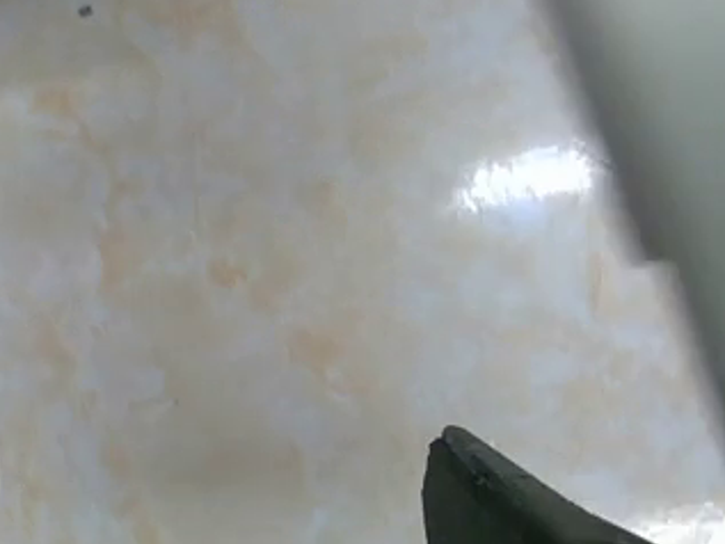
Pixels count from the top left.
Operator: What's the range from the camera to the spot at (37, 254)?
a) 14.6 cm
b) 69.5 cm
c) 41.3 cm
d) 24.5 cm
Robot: c
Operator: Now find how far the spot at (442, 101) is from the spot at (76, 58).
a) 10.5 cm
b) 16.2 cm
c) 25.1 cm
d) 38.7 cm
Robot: b
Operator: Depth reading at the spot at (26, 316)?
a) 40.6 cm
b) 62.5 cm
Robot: a
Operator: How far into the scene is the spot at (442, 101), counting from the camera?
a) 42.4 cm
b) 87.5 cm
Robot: a
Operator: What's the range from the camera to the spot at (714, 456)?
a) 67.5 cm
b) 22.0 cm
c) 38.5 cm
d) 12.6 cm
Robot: c
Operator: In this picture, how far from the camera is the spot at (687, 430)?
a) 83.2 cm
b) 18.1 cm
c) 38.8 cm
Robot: c
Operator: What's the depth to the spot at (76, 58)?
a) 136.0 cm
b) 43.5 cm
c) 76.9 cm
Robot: b
